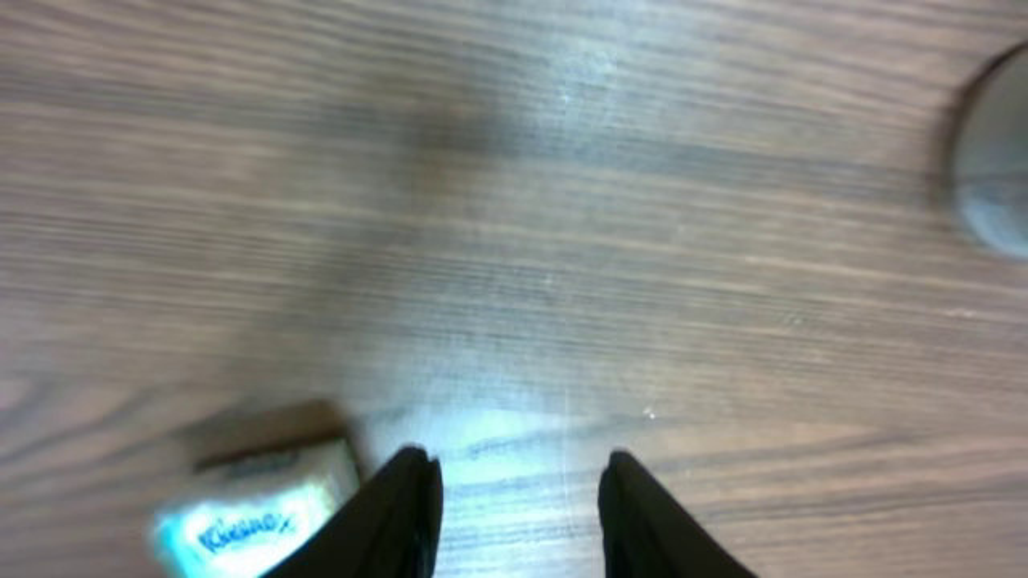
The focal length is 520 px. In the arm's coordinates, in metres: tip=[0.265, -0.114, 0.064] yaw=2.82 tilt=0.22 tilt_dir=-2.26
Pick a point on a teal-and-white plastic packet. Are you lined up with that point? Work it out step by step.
Teal-and-white plastic packet: pixel (259, 503)
Where the gripper would land: (493, 332)
Offset right in the picture: about -0.070 m
Offset up in the picture: about -0.044 m
Picture right, in the arm's axes = (cos(yaw), sin(yaw)) = (cos(2.82), sin(2.82)) = (-0.949, 0.316)
Picture up, in the arm's axes = (-sin(yaw), cos(yaw)) = (-0.316, -0.949)
Move = offset right * picture right + offset up * picture up = -0.070 * (-0.949, 0.316) + (-0.044) * (-0.316, -0.949) = (0.080, 0.020) m
Target = tip + move = (0.265, -0.114) + (0.080, 0.020) = (0.345, -0.094) m
Length of the move = sqrt(0.080^2 + 0.020^2) = 0.082 m
Lined up (within 0.02 m)? 0.082 >= 0.02, so no
